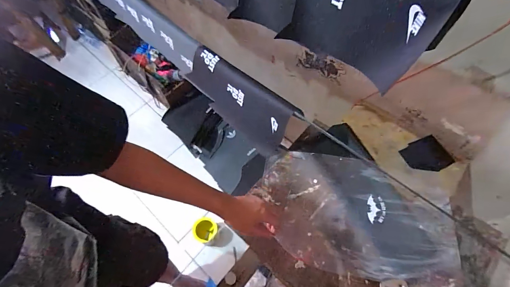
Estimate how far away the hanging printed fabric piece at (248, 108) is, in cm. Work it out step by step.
Opposite edges: (187, 74), (283, 138)
Real size ~ 34.9 cm
Apparent size = sqrt((283 - 187)**2 + (138 - 74)**2) = 115 px
Focal length ~ 270 px
Depth = focal length * real size / apparent size = 270 * 34.9 / 115 = 81.9 cm
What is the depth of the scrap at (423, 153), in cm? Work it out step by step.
Opposite edges: (416, 140), (439, 171)
Real size ~ 11.3 cm
Apparent size = sqrt((439 - 416)**2 + (171 - 140)**2) = 39 px
Depth = focal length * real size / apparent size = 270 * 11.3 / 39 = 78.2 cm
